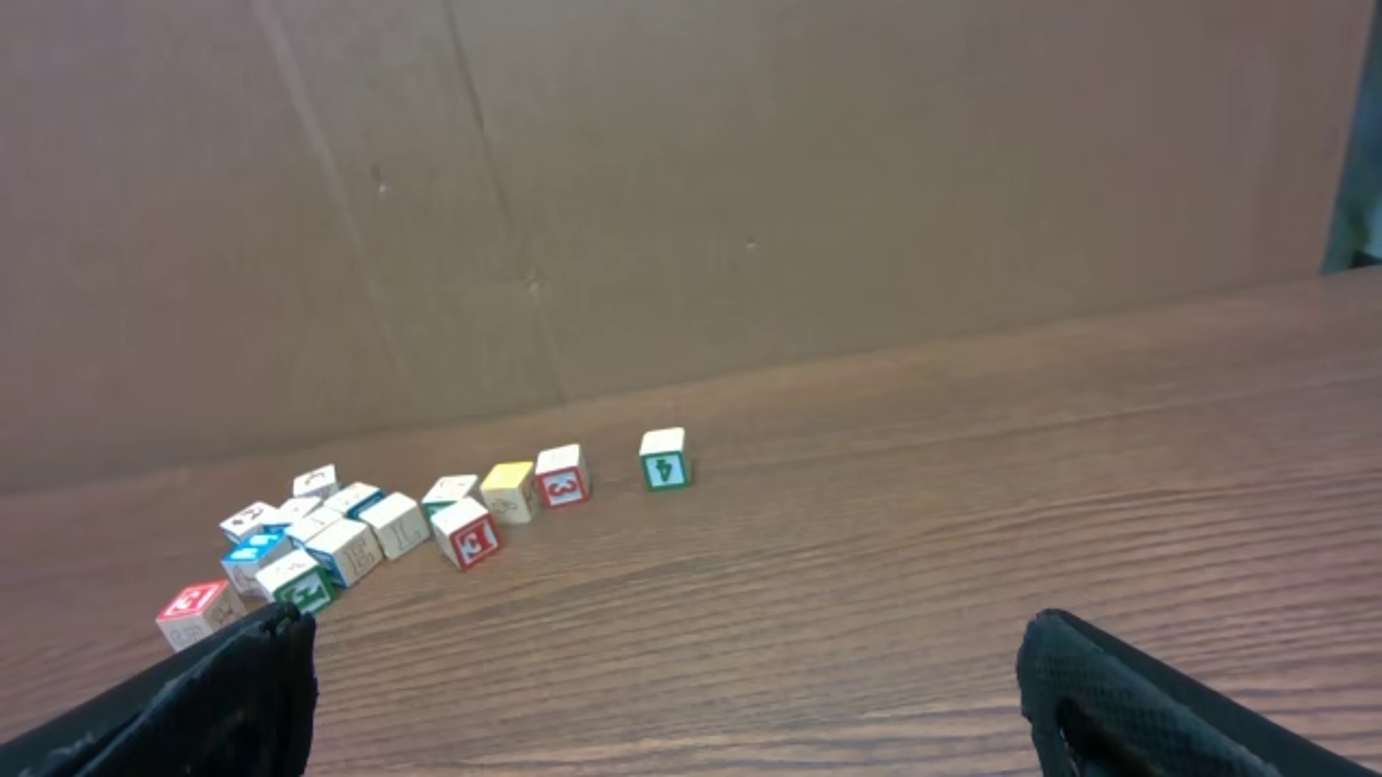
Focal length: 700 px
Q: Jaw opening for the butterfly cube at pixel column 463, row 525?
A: Approximately 3.6 centimeters.
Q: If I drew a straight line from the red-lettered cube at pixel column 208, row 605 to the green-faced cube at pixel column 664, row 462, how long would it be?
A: roughly 28.7 centimeters
